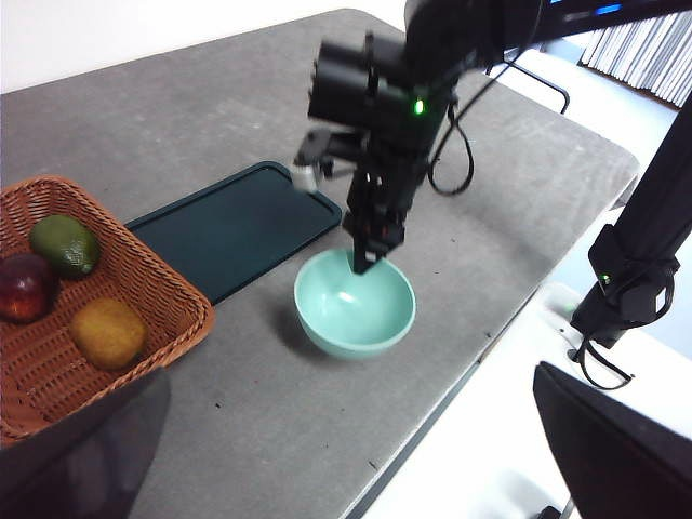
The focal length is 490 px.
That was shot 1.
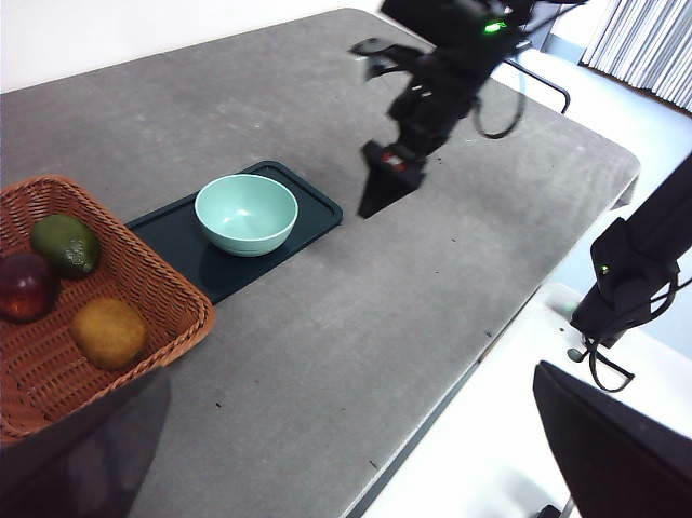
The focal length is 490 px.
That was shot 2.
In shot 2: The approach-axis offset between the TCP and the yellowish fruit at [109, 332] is 293 millimeters.
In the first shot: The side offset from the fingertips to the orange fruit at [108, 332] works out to 225 millimeters to the left.
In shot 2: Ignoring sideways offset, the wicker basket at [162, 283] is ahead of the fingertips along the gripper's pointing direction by 352 millimeters.
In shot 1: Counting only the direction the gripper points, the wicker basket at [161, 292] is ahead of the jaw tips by 352 millimeters.
